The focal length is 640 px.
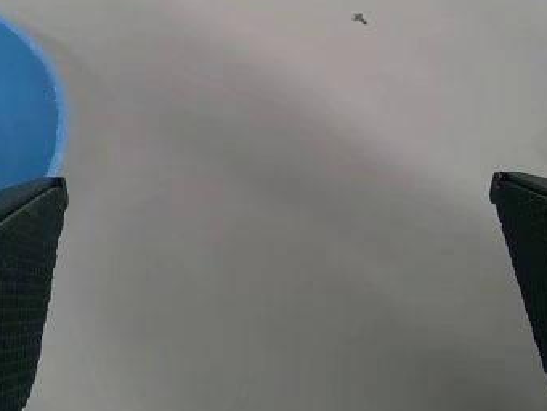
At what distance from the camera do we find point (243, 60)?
313mm

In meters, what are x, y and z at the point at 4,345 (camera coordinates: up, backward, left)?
(-0.017, -0.074, 0.032)

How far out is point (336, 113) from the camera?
0.306 metres

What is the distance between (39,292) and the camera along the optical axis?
3.45 inches

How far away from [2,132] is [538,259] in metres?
0.195

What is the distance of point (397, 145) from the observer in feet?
0.994

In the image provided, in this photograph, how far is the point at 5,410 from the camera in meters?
0.075

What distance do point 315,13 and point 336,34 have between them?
0.018m

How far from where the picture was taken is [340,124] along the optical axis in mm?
302

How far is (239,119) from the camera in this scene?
290mm

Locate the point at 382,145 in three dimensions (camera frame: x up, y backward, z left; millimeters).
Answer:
(28, -301, -51)

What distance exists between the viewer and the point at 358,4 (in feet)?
1.177

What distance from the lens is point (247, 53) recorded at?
316mm

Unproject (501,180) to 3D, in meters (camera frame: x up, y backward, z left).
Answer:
(0.004, -0.106, -0.037)
